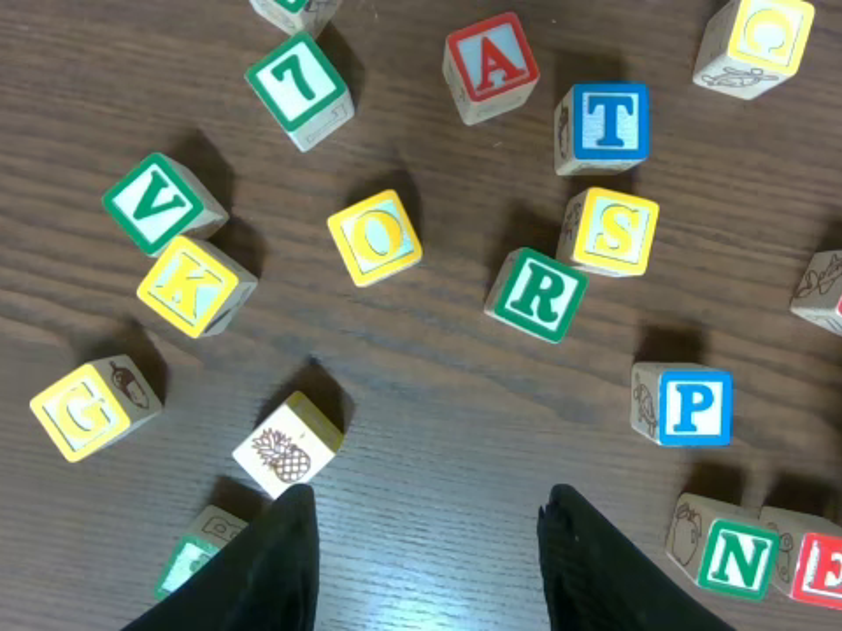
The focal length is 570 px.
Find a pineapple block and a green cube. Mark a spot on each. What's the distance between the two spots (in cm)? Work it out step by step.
Pineapple block: at (290, 447), depth ≈ 22.4 cm
Green cube: at (539, 286), depth ≈ 22.5 cm
Gap in the image plane ≈ 11.7 cm
Depth gap = 22.5 - 22.4 = 0.1 cm
Total distance = sqrt(gap in the image plane^2 + depth gap^2) = sqrt(11.7^2 + 0.1^2) = 11.7 cm
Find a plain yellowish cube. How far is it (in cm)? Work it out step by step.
Position in the image: (99, 402)
Opposite edges: (73, 372), (118, 439)
Apparent size = sqrt((118 - 73)^2 + (439 - 372)^2) = 81 px
Real size ≈ 3.1 cm
Depth = focal length * real size / apparent size = 570 * 3.1 / 81 = 21.8 cm
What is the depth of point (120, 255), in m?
0.250
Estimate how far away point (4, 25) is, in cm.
24.5
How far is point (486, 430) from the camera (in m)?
0.257
